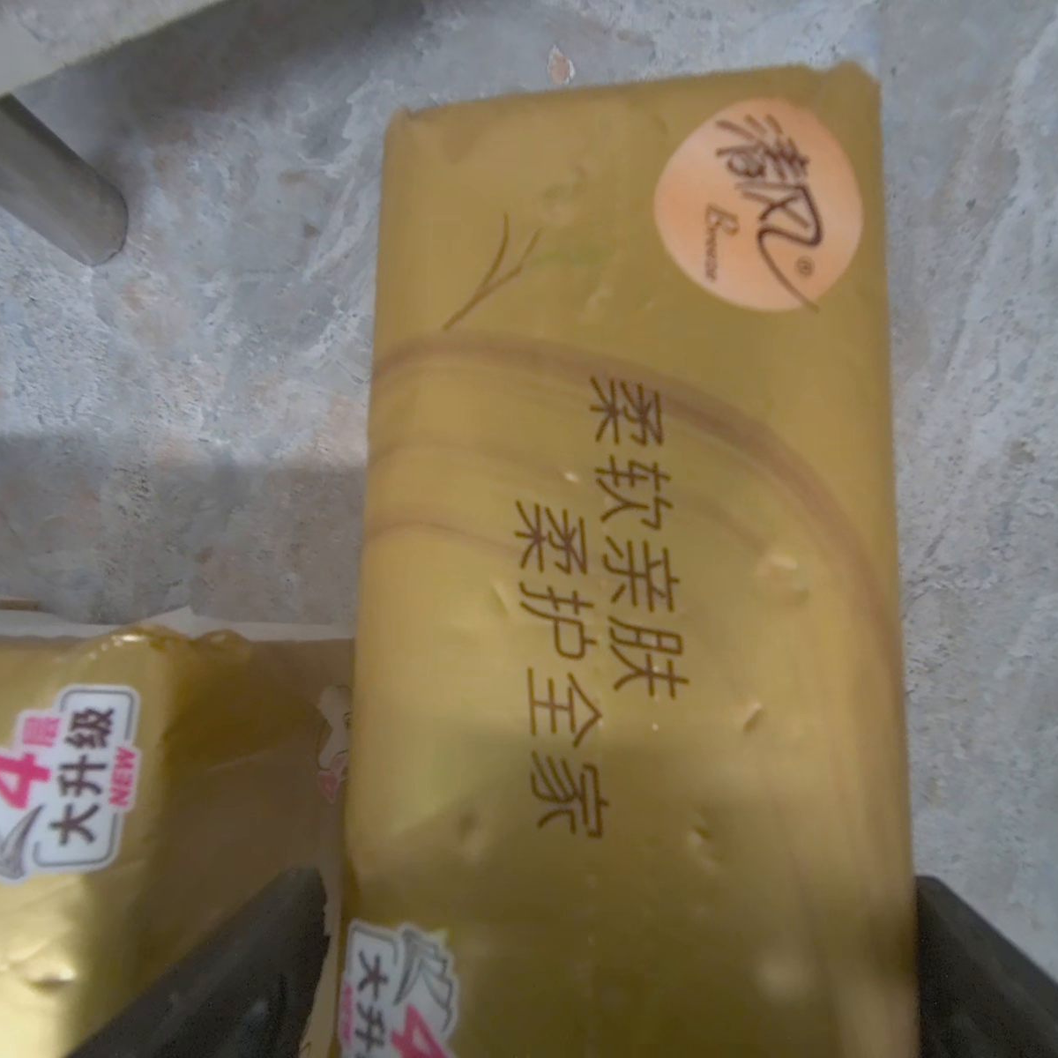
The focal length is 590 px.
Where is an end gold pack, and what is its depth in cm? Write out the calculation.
Pixel: (633, 828)
Opposite edges: (363, 562), (896, 562)
Size in the image = 896 − 363 = 533 px
Actual size ≈ 7.3 cm
Depth = focal length × actual size / size in the image = 590 × 7.3 / 533 = 8.1 cm
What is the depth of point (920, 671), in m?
0.15
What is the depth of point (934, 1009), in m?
0.08
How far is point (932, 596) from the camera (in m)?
0.15
